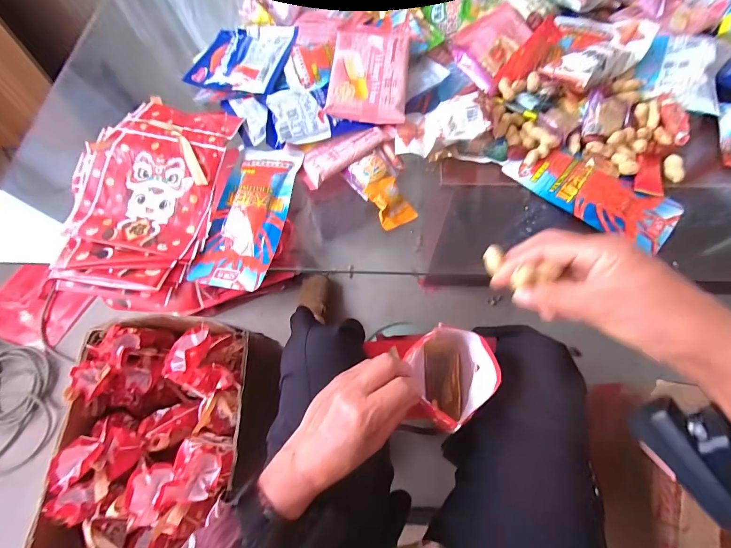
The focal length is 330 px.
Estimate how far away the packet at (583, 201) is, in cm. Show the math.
Endpoints: (505, 162), (670, 236)
Real size ≈ 22.3 cm
Apparent size = √((670 - 505)² + (236 - 162)²) = 181 px
Depth = focal length · real size / apparent size = 330 · 22.3 / 181 = 40.7 cm
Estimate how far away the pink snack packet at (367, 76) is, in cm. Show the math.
Endpoints: (367, 27), (367, 123)
Real size ≈ 13.0 cm
Apparent size = 123 - 27 = 96 px
Depth = focal length · real size / apparent size = 330 · 13.0 / 96 = 44.7 cm
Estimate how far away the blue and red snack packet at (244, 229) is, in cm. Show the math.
Endpoints: (283, 148), (222, 288)
Real size ≈ 19.3 cm
Apparent size = √((283 - 222)² + (288 - 148)²) = 153 px
Depth = focal length · real size / apparent size = 330 · 19.3 / 153 = 41.6 cm
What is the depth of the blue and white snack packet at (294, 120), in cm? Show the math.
Endpoints: (272, 117), (329, 117)
Real size ≈ 7.7 cm
Apparent size = 329 - 272 = 57 px
Depth = focal length · real size / apparent size = 330 · 7.7 / 57 = 44.6 cm
